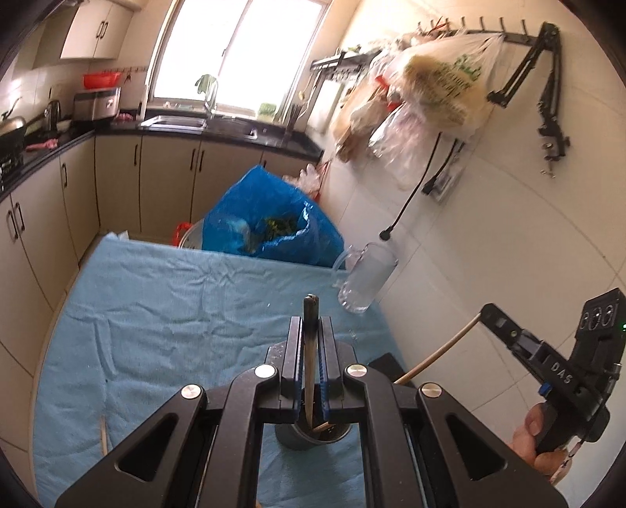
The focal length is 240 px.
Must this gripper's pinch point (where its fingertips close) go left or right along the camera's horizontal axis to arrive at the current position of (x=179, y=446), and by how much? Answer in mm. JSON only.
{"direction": "left", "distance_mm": 35}

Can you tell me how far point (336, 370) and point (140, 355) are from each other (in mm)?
363

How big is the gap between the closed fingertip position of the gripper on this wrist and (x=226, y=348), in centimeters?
29.8

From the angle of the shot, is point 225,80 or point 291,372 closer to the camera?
point 291,372

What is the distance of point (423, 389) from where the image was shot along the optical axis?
0.213 feet

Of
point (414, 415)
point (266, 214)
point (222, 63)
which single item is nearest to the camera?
point (414, 415)

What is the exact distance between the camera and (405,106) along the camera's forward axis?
0.52 meters

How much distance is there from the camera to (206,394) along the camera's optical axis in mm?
70

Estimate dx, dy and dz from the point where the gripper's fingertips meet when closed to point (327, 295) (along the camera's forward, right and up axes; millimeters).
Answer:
(432, 39, -46)

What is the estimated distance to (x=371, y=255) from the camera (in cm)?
48.4

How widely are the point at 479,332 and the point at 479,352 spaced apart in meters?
0.05

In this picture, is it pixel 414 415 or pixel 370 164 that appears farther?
pixel 370 164

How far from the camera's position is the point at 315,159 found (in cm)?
135.3

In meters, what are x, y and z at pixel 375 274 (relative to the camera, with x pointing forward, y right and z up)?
(0.495, 0.136, -0.028)

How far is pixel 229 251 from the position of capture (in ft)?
2.37

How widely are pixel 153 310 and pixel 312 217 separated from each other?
0.51 m

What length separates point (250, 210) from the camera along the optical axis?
757 mm

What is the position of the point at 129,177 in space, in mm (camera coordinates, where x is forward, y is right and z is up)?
(1088, -1106, 512)

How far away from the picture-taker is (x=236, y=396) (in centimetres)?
6.6

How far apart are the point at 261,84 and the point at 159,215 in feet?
4.06

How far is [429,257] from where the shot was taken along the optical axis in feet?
1.94

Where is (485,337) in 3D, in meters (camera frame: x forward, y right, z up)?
(0.404, 0.381, -0.166)

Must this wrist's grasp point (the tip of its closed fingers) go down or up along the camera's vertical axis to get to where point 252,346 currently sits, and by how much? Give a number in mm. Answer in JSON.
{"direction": "down", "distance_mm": 113}

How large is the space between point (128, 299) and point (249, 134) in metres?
1.30

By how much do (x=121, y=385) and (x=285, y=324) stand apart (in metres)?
0.32

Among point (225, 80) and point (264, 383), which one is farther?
point (225, 80)

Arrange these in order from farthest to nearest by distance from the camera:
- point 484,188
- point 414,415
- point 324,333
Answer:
point 484,188 > point 324,333 > point 414,415
